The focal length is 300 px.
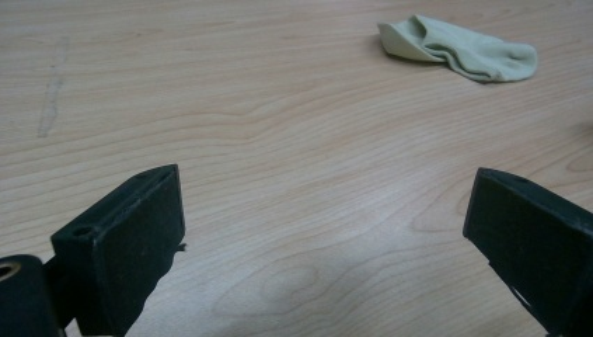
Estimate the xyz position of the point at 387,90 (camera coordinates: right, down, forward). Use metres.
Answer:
(0.071, -0.061, 0.237)

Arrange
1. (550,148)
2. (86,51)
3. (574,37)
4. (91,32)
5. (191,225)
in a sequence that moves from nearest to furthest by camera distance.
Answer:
(191,225) < (550,148) < (86,51) < (91,32) < (574,37)

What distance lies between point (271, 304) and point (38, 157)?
0.513 ft

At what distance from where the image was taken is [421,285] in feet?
0.425

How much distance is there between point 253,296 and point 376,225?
0.221 feet

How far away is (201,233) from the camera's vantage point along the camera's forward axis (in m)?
0.142

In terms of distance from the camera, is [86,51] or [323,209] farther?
[86,51]

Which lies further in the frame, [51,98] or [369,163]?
[51,98]

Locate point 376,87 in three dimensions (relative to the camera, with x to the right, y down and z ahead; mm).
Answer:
(63, -63, 238)

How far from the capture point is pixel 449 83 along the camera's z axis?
0.249 meters

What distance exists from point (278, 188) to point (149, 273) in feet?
0.309

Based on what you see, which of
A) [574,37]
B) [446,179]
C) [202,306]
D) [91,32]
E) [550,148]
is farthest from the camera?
[574,37]

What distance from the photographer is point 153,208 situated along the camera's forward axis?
0.249 ft

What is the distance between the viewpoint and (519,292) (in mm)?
74

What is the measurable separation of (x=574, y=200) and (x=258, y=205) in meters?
0.172

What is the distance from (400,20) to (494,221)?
1.065ft

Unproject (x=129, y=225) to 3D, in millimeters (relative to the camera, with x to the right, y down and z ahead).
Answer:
(-37, 13, 66)

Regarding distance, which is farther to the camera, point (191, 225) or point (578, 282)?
point (191, 225)

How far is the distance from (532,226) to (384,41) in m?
0.244

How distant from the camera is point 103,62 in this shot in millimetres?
247

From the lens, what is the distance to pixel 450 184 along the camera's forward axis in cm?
17.1

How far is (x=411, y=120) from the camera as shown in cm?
21.1

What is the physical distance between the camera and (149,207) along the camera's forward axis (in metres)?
0.074
